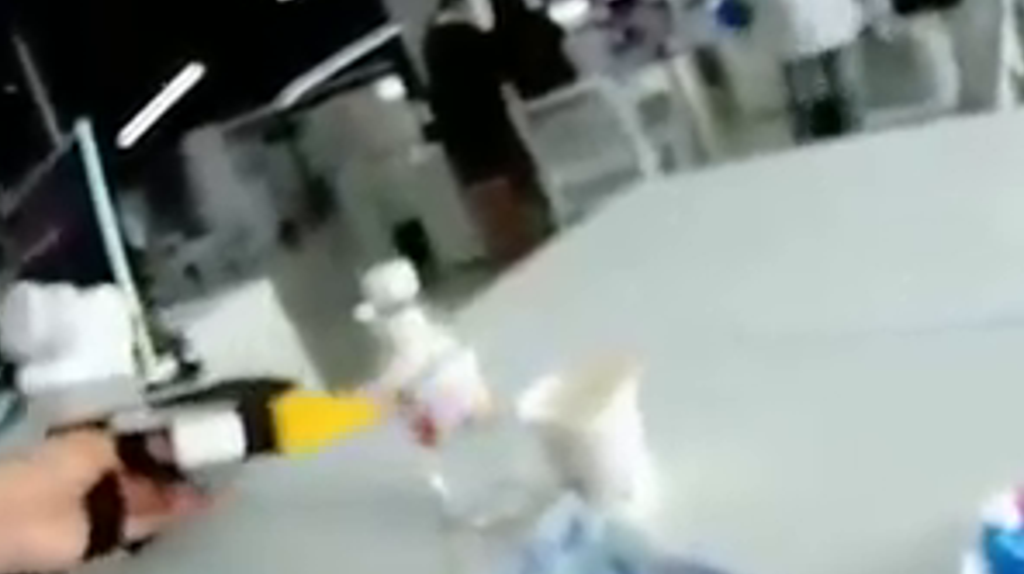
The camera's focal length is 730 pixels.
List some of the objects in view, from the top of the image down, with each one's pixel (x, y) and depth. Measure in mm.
white chair: [662, 108], 3516 mm
white chair: [586, 143], 2870 mm
white paper cup: [589, 427], 383 mm
clear plastic bottle: [430, 427], 447 mm

